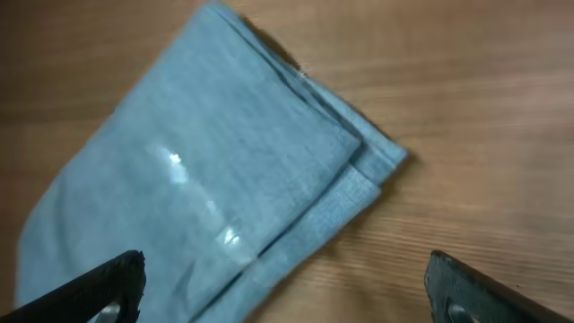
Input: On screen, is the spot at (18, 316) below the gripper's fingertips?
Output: yes
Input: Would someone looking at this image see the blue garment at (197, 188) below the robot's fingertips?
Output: no
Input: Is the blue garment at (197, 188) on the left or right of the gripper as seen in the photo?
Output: left
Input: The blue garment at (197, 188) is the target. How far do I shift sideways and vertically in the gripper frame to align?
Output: left: 0.058 m and down: 0.028 m
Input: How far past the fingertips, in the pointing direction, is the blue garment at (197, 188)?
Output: 0.093 m
